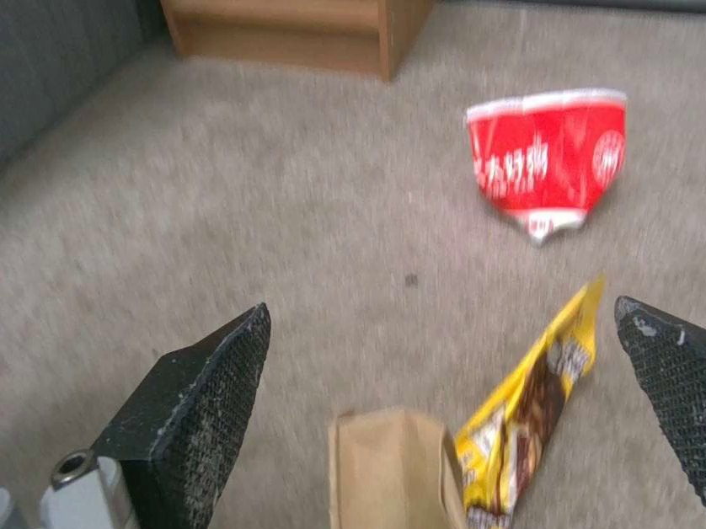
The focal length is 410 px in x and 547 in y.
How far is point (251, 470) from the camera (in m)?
0.29
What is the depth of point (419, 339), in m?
0.34
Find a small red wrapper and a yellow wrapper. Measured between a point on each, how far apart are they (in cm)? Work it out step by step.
Small red wrapper: at (548, 148), depth: about 39.5 cm
Yellow wrapper: at (501, 443), depth: about 26.2 cm
Difference in the image plane: about 19.6 cm
Depth difference = 39.5 - 26.2 = 13.3 cm
Distance = sqrt(difference in the image plane^2 + depth difference^2) = sqrt(19.6^2 + 13.3^2) = 23.7 cm
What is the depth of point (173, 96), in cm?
57.7
